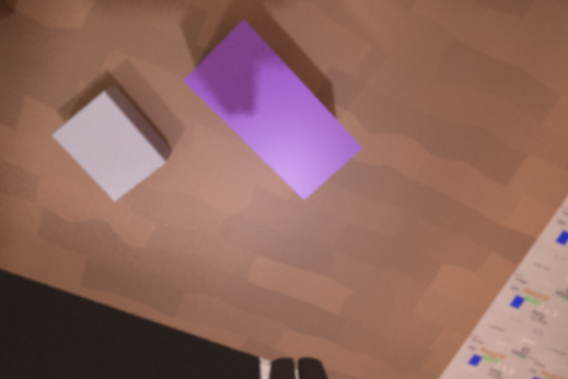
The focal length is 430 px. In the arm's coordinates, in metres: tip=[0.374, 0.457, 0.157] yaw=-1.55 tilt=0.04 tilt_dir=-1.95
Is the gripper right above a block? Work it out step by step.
Block: at (273, 111)
Spot straight below the gripper: (261, 165)
Offset right in the image ~ 0.002 m
Offset up in the image ~ 0.046 m
Image right, in the arm's axes = (cos(yaw), sin(yaw)) = (cos(-1.55), sin(-1.55)) = (0.021, -1.000)
Image up, in the arm's axes = (-sin(yaw), cos(yaw)) = (1.000, 0.021)
Move = offset right * image right + offset up * image up = 0.002 * (0.021, -1.000) + 0.046 * (1.000, 0.021) = (0.046, -0.001) m
Target = tip + move = (0.374, 0.457) + (0.046, -0.001) = (0.420, 0.456) m
Distance to move = sqrt(0.046**2 + (-0.001)**2) = 0.046 m
Lined up (within 0.02 m)? 0.046 >= 0.02, so no
